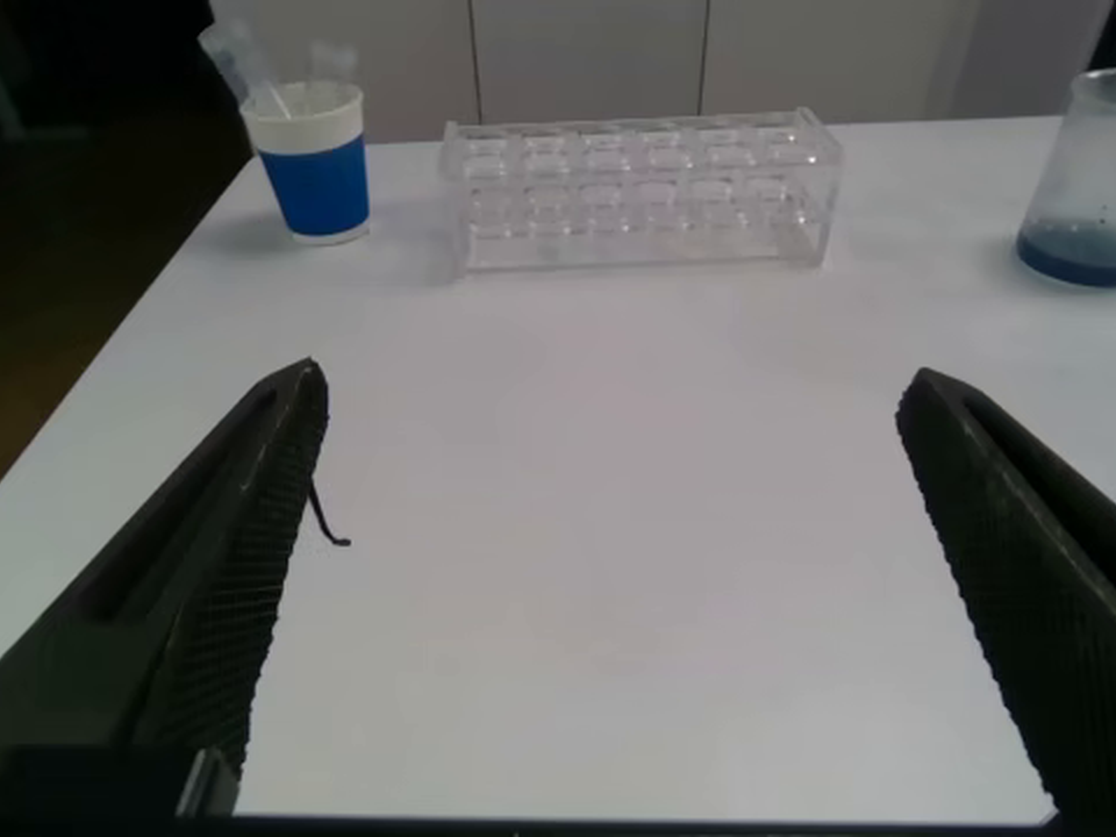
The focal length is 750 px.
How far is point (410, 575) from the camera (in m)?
0.31
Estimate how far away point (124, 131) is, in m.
2.88
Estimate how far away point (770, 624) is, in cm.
28.2
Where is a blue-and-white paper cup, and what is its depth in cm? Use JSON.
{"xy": [310, 147], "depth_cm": 47.4}
